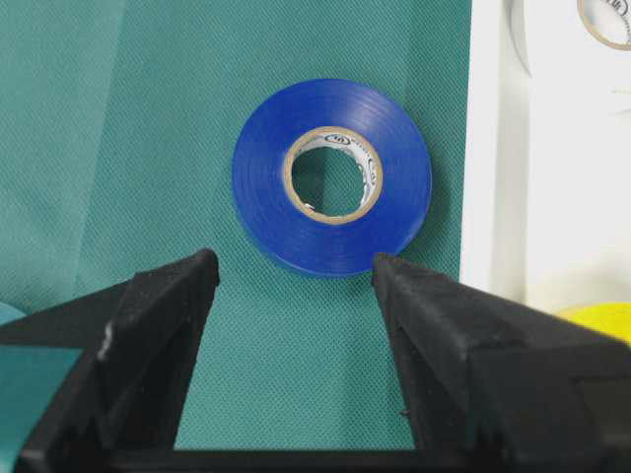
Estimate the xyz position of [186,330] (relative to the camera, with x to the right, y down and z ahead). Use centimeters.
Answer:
(-2.5, 1.7, 13.0)

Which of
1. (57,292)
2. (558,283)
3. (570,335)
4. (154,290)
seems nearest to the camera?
(570,335)

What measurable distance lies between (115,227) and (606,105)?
201 millimetres

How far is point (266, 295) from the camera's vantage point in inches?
9.53

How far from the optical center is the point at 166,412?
0.119 meters

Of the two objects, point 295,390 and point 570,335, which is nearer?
point 570,335

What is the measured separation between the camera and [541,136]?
10.43 inches

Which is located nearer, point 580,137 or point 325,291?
point 325,291

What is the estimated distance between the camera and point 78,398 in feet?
0.253

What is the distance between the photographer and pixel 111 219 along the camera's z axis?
23.9 centimetres

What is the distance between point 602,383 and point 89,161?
8.13 inches

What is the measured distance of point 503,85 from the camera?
266 mm

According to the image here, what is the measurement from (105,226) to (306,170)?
0.079 metres

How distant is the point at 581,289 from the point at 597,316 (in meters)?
0.023

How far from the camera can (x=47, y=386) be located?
78 millimetres

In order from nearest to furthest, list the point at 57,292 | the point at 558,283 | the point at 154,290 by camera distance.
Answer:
1. the point at 154,290
2. the point at 57,292
3. the point at 558,283

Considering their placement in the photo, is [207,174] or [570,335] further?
[207,174]

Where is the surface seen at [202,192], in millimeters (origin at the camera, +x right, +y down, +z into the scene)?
(-42, -20, 245)

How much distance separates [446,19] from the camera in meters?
0.270

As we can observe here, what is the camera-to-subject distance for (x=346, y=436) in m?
0.238

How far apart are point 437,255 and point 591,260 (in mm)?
64

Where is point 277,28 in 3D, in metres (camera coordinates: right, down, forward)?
(-0.014, -0.088, 0.259)
